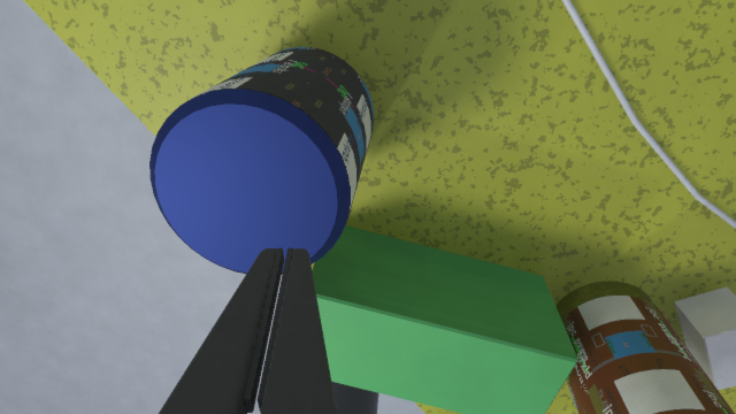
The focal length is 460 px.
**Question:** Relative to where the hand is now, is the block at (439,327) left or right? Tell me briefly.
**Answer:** Looks like right.

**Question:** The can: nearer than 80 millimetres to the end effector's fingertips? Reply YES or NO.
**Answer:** YES

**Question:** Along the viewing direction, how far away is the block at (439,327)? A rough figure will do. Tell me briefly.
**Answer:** Maybe 227 millimetres.

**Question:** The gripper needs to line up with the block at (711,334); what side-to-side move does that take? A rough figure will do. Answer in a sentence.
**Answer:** I'd say 216 millimetres to the right.

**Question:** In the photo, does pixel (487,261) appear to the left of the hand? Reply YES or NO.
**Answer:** NO

